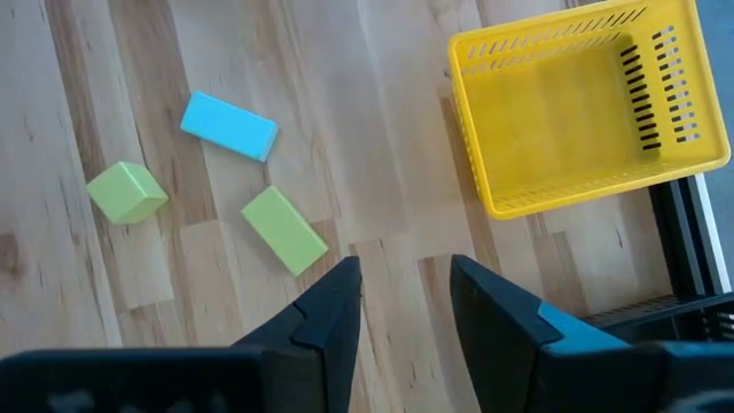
Say whether the arm needs to shift left or right to align with the yellow basket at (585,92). Answer: Right.
Say whether the arm needs to shift left or right to align with the green block at (296,244). Answer: Left.
Say whether the arm needs to shift left or right to align with the blue block at (223,124). Answer: Left.
Along the tool's pointing axis, how far past the tip is the blue block at (223,124)? Answer: 6.6 in.
How far ahead of the fingertips is the green block at (296,244), measured along the gripper's pointing direction? Answer: 5.5 in.
